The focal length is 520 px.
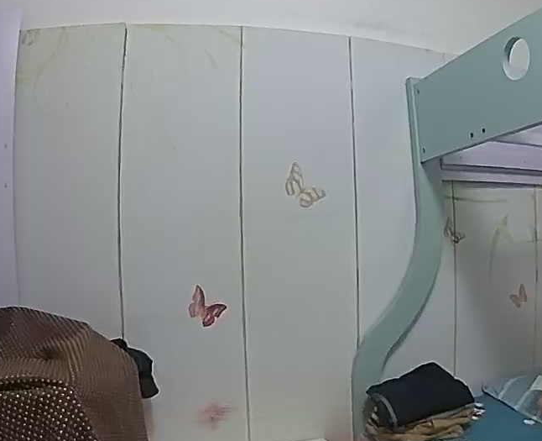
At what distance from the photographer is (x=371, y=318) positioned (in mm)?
1821

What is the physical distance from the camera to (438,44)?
202.1 centimetres

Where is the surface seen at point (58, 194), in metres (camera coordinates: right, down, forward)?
(-0.698, -0.104, 1.615)

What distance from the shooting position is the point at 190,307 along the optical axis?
5.528ft

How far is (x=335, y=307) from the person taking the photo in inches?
70.74

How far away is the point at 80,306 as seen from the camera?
5.248 feet

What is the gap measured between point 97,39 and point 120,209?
618mm

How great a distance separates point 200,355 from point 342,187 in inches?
30.10

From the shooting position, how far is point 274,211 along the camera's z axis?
177.5 centimetres

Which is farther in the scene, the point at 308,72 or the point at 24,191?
the point at 308,72

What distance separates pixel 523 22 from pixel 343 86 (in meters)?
0.770

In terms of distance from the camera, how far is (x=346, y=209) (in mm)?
1833

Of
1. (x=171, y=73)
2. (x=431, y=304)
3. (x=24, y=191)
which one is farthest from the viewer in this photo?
(x=431, y=304)

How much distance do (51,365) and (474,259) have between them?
62.17 inches

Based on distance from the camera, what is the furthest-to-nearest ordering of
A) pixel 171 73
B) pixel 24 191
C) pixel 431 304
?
pixel 431 304 > pixel 171 73 > pixel 24 191

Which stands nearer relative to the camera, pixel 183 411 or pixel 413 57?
pixel 183 411

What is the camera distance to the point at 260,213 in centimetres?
176.5

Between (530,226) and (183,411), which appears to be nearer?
(183,411)

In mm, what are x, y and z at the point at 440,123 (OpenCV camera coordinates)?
(578, -350, 1713)

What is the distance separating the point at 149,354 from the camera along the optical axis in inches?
64.46

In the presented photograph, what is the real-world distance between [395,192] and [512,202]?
54.1cm

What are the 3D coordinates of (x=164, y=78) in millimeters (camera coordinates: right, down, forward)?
(-368, -498, 1731)

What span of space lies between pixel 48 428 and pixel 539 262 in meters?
1.957
